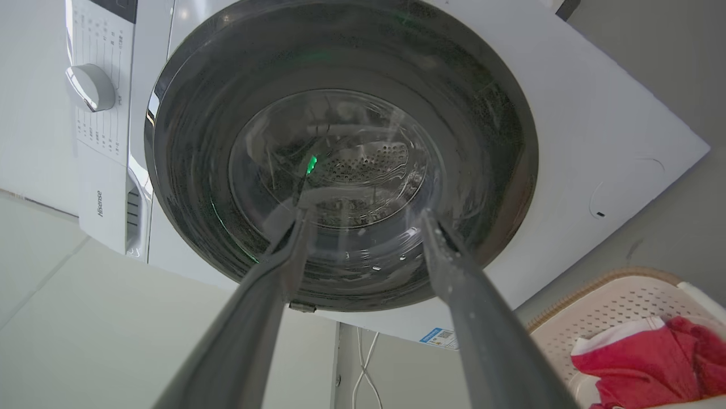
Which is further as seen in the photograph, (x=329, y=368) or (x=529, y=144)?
(x=329, y=368)

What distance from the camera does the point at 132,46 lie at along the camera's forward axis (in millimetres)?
326

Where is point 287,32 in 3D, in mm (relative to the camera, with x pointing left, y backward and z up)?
(68, -258, 157)

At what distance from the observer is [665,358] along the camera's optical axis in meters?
0.332

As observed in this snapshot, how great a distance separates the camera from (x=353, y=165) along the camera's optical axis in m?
0.424

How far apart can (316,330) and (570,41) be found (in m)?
1.420

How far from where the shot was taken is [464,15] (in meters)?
0.276

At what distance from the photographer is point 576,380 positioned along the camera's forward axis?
17.28 inches

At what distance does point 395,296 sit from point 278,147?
323 mm

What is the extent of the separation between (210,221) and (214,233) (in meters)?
0.023

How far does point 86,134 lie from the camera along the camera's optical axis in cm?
39.1

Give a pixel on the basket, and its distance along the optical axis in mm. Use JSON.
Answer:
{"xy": [618, 307], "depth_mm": 361}

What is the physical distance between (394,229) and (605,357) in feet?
1.196

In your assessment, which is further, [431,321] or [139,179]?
[431,321]

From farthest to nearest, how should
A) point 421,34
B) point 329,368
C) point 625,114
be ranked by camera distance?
point 329,368, point 625,114, point 421,34

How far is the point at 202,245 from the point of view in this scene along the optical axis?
0.428m

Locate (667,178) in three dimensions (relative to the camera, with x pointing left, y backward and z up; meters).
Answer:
(-0.473, -0.407, 0.034)

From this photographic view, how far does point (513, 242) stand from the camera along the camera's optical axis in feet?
1.548
